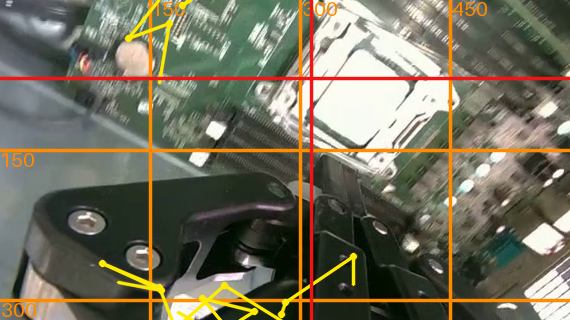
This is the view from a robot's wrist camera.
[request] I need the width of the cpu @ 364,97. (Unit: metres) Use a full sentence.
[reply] The cpu @ 364,97 has a width of 0.041 m.
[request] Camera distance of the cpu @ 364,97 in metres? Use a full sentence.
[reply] The range from the camera to the cpu @ 364,97 is 0.225 m.
